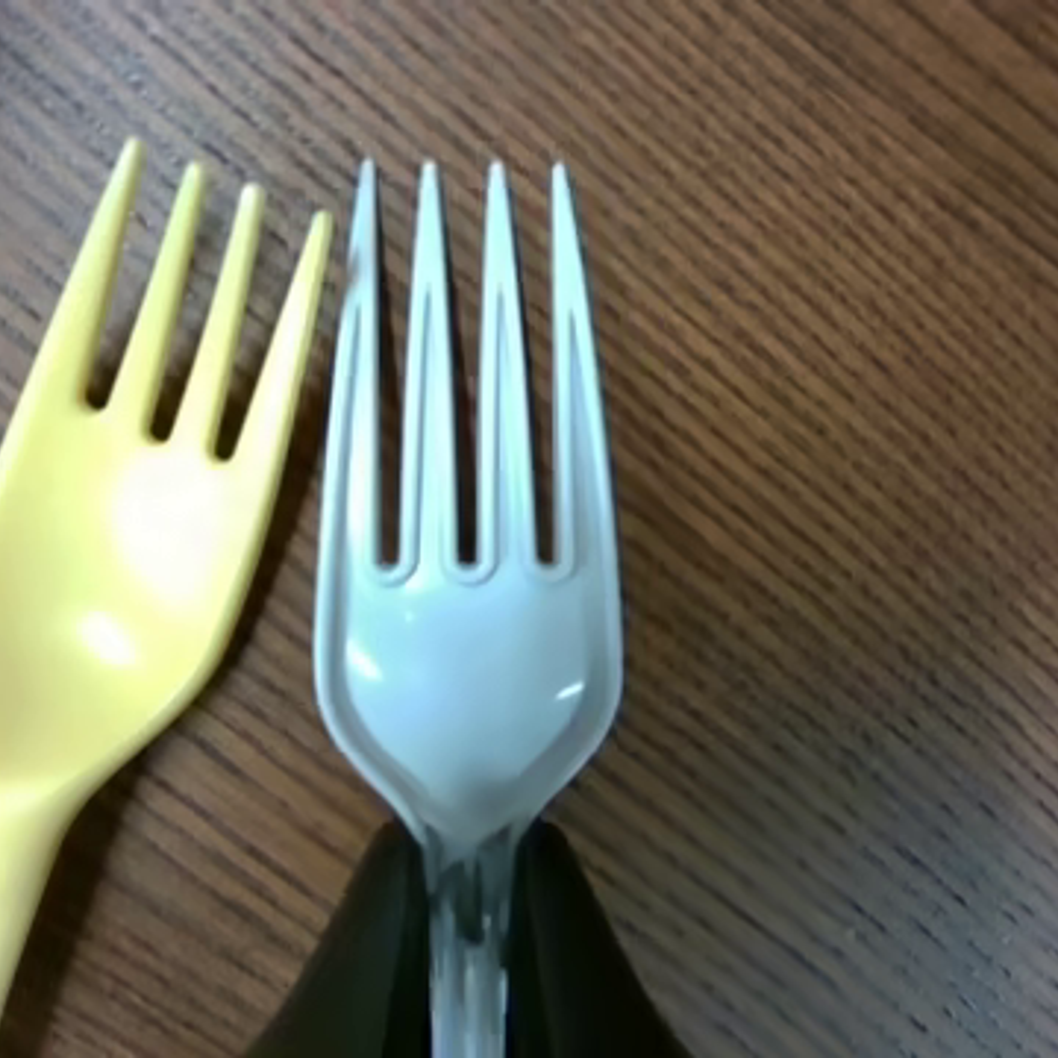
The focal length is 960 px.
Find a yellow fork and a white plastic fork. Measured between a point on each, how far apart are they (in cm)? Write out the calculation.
Yellow fork: at (119, 518), depth ≈ 9.2 cm
White plastic fork: at (465, 648), depth ≈ 9.1 cm
Difference in the image plane ≈ 3.6 cm
Depth difference = 9.2 - 9.1 = 0.1 cm
Distance = √(difference in the image plane² + depth difference²) = √(3.6² + 0.1²) = 3.6 cm
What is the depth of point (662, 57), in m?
0.095
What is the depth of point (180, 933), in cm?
10.1
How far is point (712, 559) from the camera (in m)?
0.100
